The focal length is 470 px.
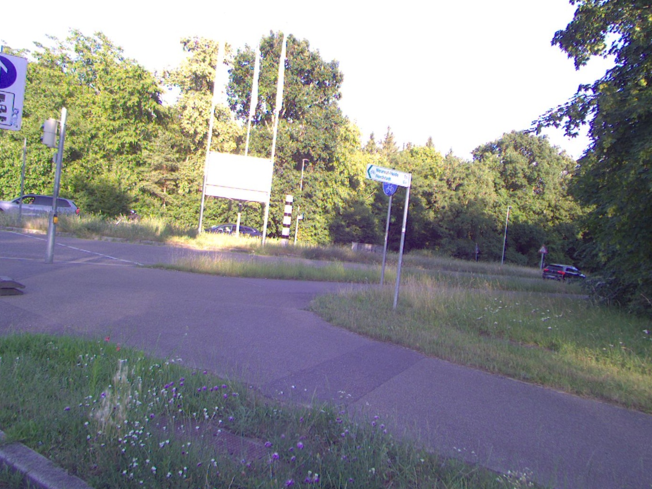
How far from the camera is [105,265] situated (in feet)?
40.2

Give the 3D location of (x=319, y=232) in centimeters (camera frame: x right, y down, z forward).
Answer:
(-72, -119, 4962)

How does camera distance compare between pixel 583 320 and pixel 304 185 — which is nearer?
pixel 583 320

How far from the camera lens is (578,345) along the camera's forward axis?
7.48 m

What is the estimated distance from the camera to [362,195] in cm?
6169

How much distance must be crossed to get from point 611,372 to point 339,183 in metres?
48.5

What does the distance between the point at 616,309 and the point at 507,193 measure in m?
64.7

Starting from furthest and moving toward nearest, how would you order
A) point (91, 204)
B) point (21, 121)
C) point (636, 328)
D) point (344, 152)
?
1. point (344, 152)
2. point (91, 204)
3. point (636, 328)
4. point (21, 121)

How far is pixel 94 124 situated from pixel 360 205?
3027cm

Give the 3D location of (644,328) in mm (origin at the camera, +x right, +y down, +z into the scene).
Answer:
(6258, 1586, 9229)

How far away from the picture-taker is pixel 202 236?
2285 cm

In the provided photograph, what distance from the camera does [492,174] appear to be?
66414 mm

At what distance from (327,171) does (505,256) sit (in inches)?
1151

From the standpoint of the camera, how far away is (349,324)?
7.32 meters

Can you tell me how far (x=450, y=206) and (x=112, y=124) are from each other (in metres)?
42.9

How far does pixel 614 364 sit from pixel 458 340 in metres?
2.06

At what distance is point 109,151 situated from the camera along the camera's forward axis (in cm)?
4808

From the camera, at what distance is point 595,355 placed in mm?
6804

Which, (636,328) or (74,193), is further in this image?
(74,193)

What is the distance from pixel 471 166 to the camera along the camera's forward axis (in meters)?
64.7

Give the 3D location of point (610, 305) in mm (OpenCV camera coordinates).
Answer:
(8085, 1672, 13349)

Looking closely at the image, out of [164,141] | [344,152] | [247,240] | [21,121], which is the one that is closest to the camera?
[21,121]

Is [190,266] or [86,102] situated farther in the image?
[86,102]
